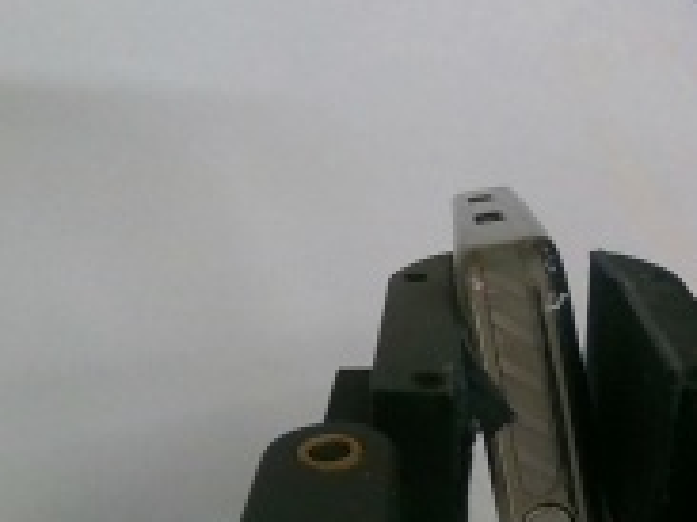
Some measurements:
**Which is closer to where the photo was taken from, the case at pixel (546, 489) or the spot at (398, 108)?**
Of the case at pixel (546, 489) and the spot at (398, 108), the shallower in depth is the case at pixel (546, 489).

**Which is closer to where the photo was taken from, the spot at (24, 276) or the spot at (657, 211)?**
Of the spot at (24, 276) and the spot at (657, 211), the shallower in depth is the spot at (24, 276).

**Which is closer to where the photo was taken from, the spot at (32, 485) or the spot at (272, 367)?**
Of the spot at (32, 485) and the spot at (272, 367), the shallower in depth is the spot at (32, 485).

**How far away does the spot at (215, 443) sit from the point where this was shot in millimetres?**
The spot at (215, 443) appears at a camera distance of 203mm.

**Depth to the spot at (177, 234), please. Use millimetres.**
The distance between the lens and the spot at (177, 234) is 218mm.

**Roughly how far is the case at pixel (546, 489) from the spot at (24, 276) in the actual scene in millimetres?**
The direct distance between the case at pixel (546, 489) and the spot at (24, 276) works out to 140mm.

